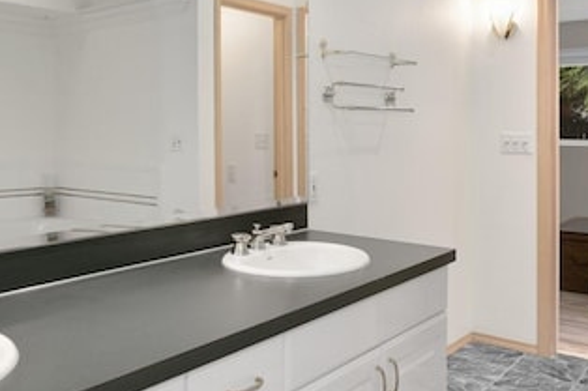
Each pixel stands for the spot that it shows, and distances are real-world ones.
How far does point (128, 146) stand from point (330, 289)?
2.29 ft

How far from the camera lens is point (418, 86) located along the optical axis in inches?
137

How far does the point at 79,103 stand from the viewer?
1.71 m

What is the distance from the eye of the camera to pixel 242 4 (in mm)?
2307

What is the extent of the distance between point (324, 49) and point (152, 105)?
1018 millimetres

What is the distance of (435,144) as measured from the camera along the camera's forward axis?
3.71 meters

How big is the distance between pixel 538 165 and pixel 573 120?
3.26 m

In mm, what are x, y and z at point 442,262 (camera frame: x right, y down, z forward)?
(473, 213, 2266)

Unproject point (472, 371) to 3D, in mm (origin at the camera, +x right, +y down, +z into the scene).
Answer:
(899, 896, 3662)

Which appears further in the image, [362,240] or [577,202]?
[577,202]

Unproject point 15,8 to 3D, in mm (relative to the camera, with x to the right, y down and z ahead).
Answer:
(-701, -472, 1539)

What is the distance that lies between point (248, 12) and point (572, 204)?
17.3 ft

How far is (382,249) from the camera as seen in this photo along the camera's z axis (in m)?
2.31

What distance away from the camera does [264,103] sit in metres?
2.46

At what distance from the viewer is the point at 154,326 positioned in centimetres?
135

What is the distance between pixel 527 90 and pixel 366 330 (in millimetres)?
2470

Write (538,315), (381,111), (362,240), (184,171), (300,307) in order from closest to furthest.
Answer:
(300,307), (184,171), (362,240), (381,111), (538,315)

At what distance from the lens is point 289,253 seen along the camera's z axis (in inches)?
88.4

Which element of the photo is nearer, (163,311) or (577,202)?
(163,311)

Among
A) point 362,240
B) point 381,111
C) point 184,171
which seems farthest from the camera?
point 381,111

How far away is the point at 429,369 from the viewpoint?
2.26 metres

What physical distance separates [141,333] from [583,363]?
3.20m

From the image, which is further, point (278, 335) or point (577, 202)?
point (577, 202)
